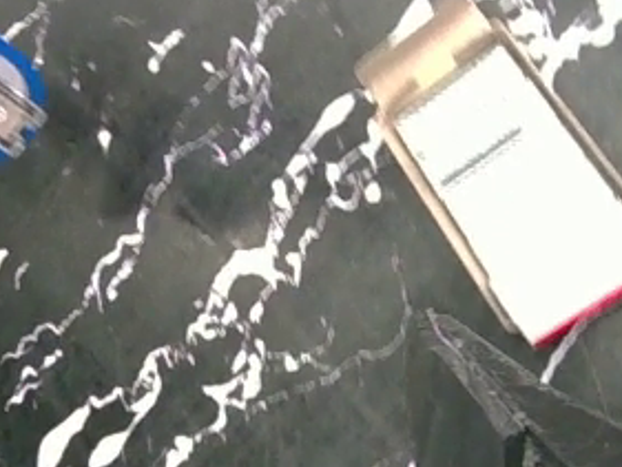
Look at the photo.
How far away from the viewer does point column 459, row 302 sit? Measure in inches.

Around 9.7 inches.

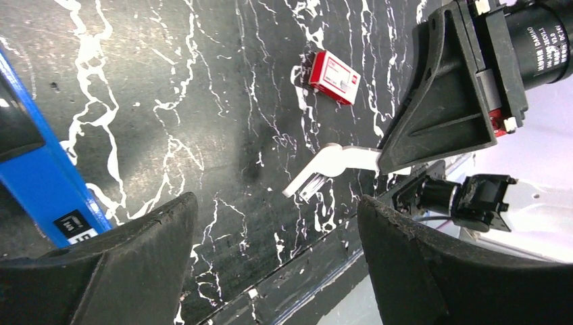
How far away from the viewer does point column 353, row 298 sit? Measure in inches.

Around 18.1 inches.

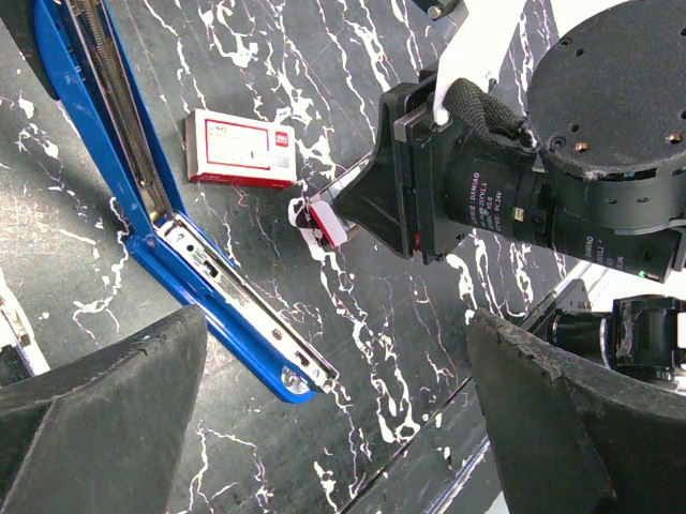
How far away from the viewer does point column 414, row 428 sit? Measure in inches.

Around 15.0 inches.

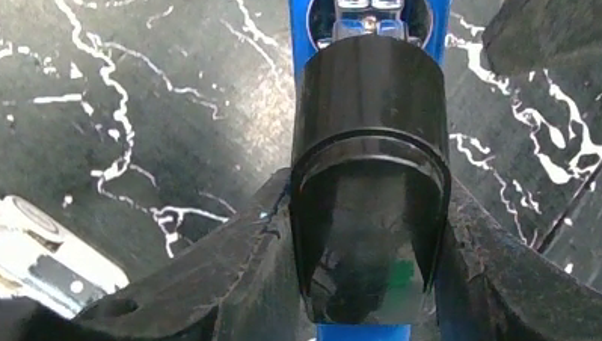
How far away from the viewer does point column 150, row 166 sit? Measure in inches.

Around 11.3 inches.

